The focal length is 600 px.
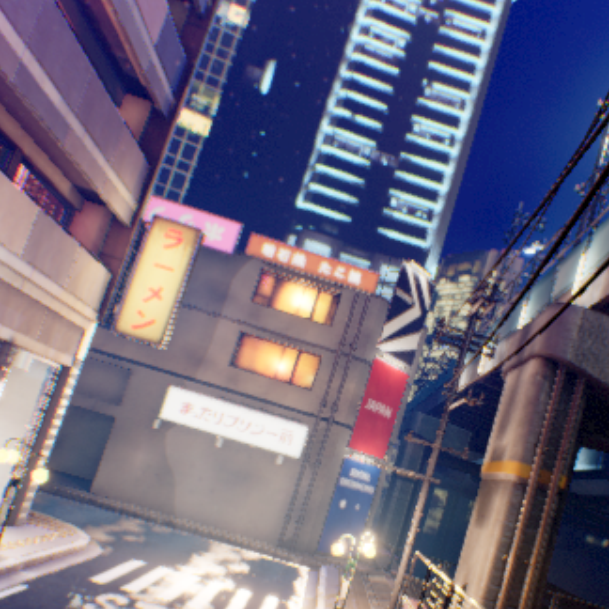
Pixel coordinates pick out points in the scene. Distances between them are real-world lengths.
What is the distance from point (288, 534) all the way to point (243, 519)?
201 centimetres

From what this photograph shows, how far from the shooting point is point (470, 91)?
203ft

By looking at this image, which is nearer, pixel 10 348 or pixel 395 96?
pixel 10 348

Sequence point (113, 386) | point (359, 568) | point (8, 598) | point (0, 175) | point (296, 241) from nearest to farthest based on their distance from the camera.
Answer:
point (8, 598) < point (0, 175) < point (359, 568) < point (113, 386) < point (296, 241)

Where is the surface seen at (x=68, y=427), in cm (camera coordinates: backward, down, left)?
(-3077, 630, 1138)

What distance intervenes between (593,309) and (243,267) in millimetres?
16675

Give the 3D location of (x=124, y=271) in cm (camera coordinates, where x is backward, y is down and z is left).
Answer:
(-1728, -68, 464)

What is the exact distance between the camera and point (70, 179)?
16.7m

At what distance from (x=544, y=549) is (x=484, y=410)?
1960 cm

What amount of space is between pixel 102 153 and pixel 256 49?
52461mm

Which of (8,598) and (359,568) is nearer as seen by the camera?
(8,598)

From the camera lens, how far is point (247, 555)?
70.0 feet

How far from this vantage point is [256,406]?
2620 cm

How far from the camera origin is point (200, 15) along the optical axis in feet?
62.1

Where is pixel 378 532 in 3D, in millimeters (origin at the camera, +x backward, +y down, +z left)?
(-38277, 15452, -5007)

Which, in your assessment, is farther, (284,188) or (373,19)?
(373,19)

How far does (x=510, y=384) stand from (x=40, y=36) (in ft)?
43.3

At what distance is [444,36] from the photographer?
63552 mm

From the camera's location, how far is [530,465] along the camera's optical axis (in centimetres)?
1393

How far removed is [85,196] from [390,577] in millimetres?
16749

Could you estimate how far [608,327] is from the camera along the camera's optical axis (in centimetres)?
1430

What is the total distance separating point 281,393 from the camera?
86.3 feet

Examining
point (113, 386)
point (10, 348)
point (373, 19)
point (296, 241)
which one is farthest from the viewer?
point (373, 19)
